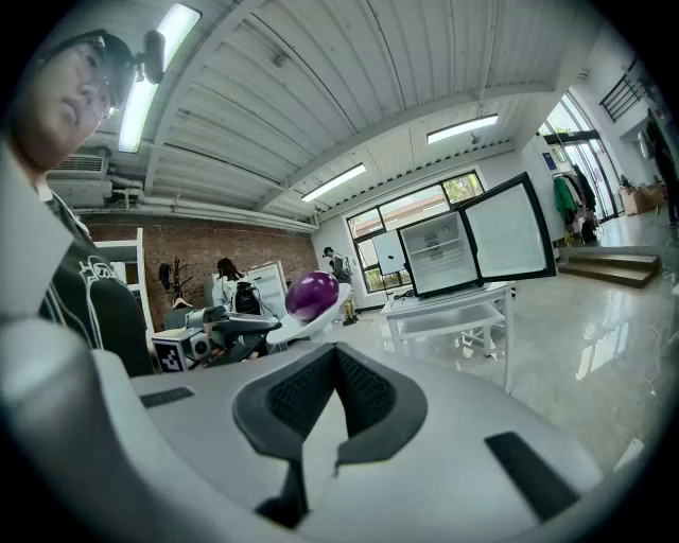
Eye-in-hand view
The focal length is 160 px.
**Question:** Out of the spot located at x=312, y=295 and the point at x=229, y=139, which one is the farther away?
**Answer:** point at x=229, y=139

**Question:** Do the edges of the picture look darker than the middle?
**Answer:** Yes, the corners are black

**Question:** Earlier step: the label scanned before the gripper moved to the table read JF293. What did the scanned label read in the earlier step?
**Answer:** JF293

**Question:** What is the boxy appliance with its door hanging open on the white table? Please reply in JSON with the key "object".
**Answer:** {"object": "small refrigerator"}

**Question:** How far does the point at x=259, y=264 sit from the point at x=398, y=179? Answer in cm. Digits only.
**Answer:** 367

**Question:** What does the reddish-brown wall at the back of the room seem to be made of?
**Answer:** It seems to be made of brick.

